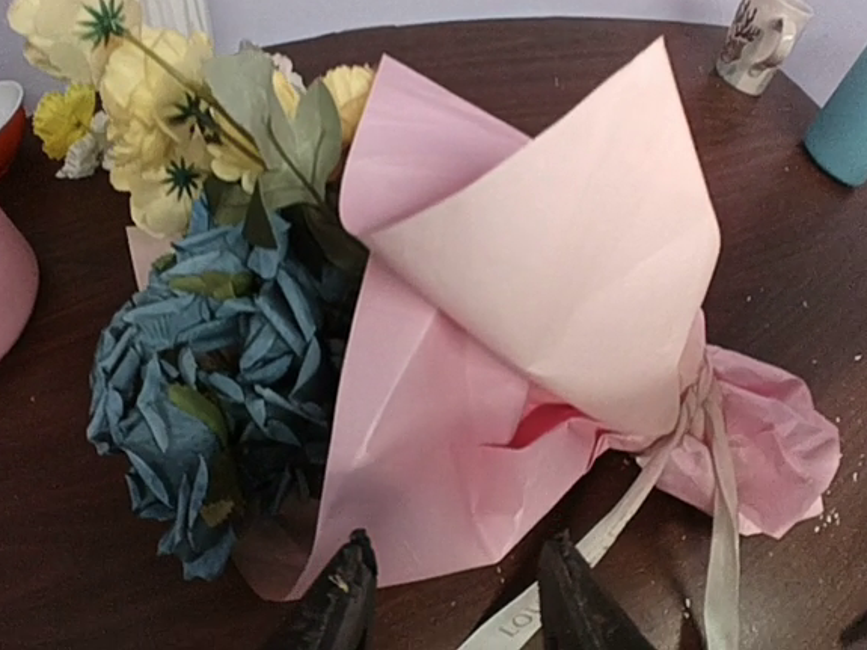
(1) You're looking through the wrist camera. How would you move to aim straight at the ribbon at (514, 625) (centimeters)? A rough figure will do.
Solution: 3 to the right / 14 down
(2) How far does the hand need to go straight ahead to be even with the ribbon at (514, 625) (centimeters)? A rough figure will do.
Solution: 6
